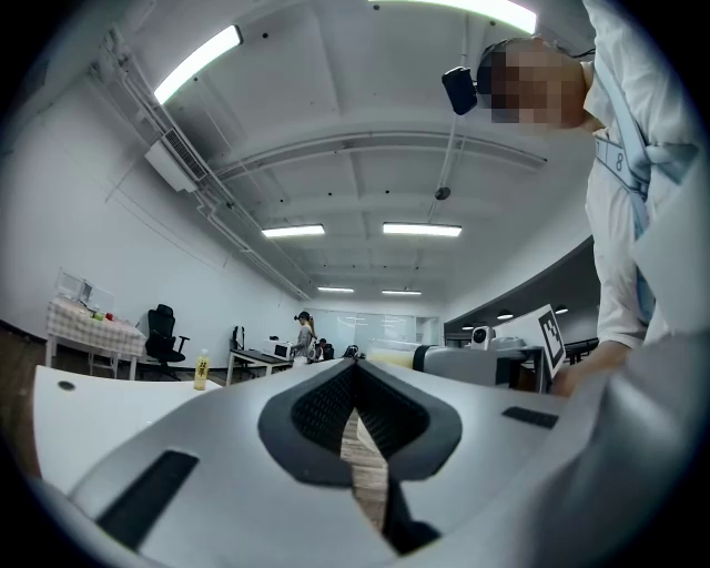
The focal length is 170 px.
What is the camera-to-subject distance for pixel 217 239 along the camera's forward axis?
2.970m

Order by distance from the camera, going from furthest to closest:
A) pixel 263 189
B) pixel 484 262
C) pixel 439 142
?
pixel 484 262
pixel 263 189
pixel 439 142

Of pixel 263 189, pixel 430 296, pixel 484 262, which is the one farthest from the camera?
pixel 430 296

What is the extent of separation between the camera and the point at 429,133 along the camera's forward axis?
152.7 centimetres

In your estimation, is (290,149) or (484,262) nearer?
(290,149)

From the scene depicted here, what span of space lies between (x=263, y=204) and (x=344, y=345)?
15.651ft

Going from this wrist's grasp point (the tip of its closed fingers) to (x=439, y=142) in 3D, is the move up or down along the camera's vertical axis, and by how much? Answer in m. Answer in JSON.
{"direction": "up", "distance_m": 1.903}

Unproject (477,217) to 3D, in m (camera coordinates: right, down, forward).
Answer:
(2.520, -1.318, 2.871)

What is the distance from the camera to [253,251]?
332.8cm

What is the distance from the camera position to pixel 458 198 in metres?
2.572

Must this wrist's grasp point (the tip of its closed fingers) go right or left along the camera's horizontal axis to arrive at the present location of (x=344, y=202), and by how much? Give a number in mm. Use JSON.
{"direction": "left", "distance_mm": 205}

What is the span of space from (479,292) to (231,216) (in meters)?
6.029

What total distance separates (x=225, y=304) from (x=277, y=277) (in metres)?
1.706

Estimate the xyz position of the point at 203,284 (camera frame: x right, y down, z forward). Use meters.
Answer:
(-3.004, 0.050, 2.673)

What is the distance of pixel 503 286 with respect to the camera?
9.127ft

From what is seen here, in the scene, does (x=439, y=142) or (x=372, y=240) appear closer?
(x=439, y=142)

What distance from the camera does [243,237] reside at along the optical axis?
11.282ft

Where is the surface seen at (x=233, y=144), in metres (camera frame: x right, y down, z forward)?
(-1.783, -2.026, 1.724)

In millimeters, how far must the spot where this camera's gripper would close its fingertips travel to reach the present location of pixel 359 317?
5796

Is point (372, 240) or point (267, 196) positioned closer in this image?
point (267, 196)

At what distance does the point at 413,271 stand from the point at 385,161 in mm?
3768

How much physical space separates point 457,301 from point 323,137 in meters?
5.329

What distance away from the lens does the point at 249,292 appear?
3.975 meters

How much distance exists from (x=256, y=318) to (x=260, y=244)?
2.036 metres

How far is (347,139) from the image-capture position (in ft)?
6.045

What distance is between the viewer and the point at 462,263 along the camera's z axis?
14.580ft

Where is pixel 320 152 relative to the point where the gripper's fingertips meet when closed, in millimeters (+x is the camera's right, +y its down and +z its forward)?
(-485, -1843, 1843)
